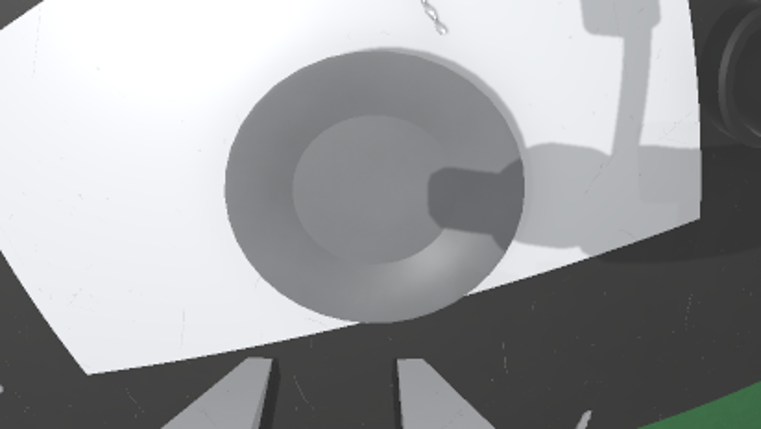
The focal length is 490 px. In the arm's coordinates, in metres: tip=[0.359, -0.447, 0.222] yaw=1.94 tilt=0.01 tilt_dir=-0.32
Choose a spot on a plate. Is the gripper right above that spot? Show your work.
Plate: pixel (374, 187)
Where the gripper would land: (352, 172)
Error right in the picture: about 0.011 m
Error up in the picture: about -0.010 m
Picture right, in the arm's axes = (cos(yaw), sin(yaw)) = (cos(1.94), sin(1.94)) = (-0.361, 0.933)
Picture up, in the arm's axes = (-sin(yaw), cos(yaw)) = (-0.933, -0.361)
Move = error right * picture right + error up * picture up = 0.011 * (-0.361, 0.933) + (-0.010) * (-0.933, -0.361) = (0.005, 0.014) m
Target = tip + move = (0.359, -0.447) + (0.005, 0.014) = (0.364, -0.433) m
Length of the move = sqrt(0.005^2 + 0.014^2) = 0.015 m
Lined up (within 0.02 m)? 0.015 < 0.02, so yes
